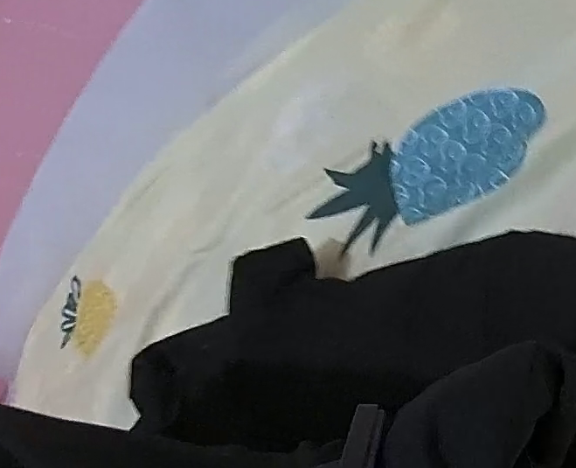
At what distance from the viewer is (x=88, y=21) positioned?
51.2 centimetres

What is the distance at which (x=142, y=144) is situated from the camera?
63.2 cm

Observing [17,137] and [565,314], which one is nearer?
[565,314]

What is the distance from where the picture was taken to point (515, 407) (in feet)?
0.313

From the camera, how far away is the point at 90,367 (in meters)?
0.639

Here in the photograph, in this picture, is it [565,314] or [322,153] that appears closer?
[565,314]

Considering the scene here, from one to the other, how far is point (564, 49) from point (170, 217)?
0.425 meters

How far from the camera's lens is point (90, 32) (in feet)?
1.715

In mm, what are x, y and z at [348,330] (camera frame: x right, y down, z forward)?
(30, 48, 268)

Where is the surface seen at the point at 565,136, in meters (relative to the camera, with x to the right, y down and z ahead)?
(0.143, -0.054, 0.253)

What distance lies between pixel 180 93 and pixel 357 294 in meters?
0.388

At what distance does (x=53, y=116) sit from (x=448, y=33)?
0.467 metres

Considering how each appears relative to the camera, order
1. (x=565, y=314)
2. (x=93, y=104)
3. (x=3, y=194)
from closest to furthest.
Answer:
(x=565, y=314) → (x=93, y=104) → (x=3, y=194)

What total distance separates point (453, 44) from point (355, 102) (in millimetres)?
89

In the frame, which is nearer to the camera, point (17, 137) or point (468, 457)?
point (468, 457)

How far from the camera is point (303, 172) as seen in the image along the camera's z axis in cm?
42.2

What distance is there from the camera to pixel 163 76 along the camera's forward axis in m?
0.562

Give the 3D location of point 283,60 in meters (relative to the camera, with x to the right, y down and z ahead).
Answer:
(-0.011, -0.171, 0.521)

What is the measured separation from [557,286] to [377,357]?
91mm

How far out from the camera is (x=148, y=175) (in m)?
0.650

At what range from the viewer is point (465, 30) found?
1.138ft

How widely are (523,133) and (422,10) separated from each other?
0.556 ft

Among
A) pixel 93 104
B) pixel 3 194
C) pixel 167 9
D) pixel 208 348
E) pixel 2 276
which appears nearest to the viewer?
pixel 208 348
